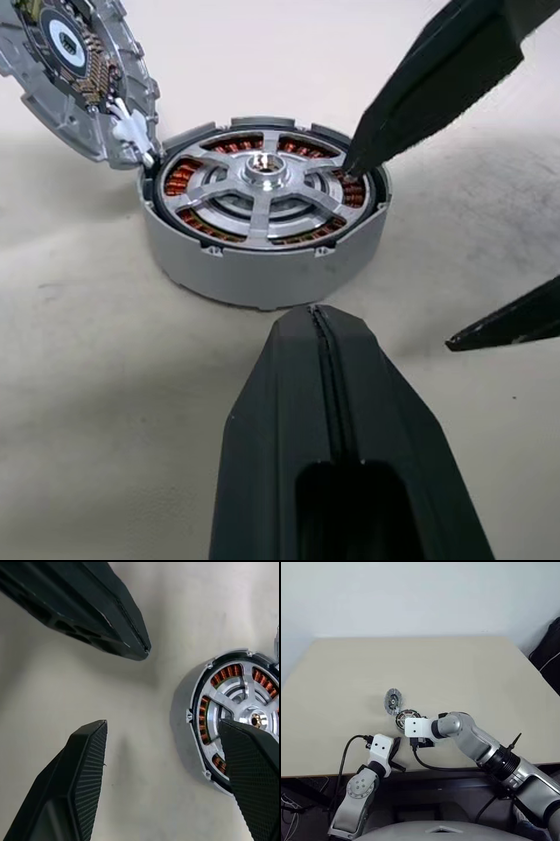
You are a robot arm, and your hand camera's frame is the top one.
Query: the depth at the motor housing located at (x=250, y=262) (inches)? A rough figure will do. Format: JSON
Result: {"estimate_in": 6}
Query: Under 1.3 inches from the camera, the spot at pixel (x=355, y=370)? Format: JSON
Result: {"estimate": false}
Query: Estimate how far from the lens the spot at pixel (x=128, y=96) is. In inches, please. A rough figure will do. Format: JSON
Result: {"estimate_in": 7}
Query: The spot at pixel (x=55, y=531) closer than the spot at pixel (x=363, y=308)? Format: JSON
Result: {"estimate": true}
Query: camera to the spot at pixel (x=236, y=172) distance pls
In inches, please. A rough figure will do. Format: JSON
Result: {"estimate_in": 7}
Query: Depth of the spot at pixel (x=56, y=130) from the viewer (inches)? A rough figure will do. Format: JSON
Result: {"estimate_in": 6}
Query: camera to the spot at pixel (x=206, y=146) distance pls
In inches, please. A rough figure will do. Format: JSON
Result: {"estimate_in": 7}
